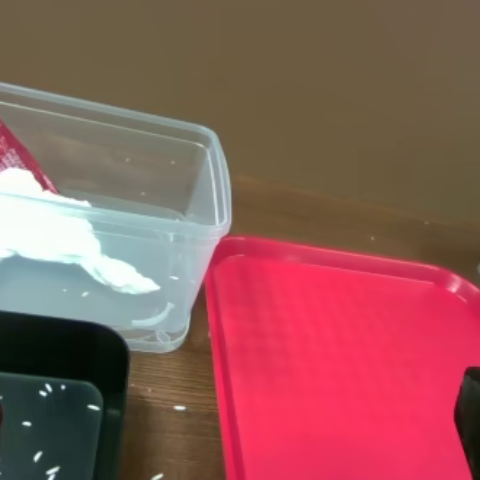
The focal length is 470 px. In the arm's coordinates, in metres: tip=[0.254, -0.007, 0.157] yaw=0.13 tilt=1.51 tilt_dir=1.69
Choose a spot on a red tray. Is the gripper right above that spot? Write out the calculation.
Red tray: at (352, 332)
Where the gripper would land: below the picture
Error right in the picture ≈ 0.147 m
Error up in the picture ≈ 0.236 m
Picture right, in the arm's axes = (cos(yaw), sin(yaw)) = (cos(0.13), sin(0.13)) = (0.992, 0.130)
Picture up, in the arm's axes = (-sin(yaw), cos(yaw)) = (-0.130, 0.992)
Move = error right × picture right + error up × picture up = 0.147 × (0.992, 0.130) + 0.236 × (-0.130, 0.992) = (0.115, 0.253) m
Target = tip + move = (0.254, -0.007) + (0.115, 0.253) = (0.369, 0.246) m
Length of the move = √(0.115² + 0.253²) = 0.278 m
Lined up (within 0.02 m)? 0.278 ≥ 0.02, so no
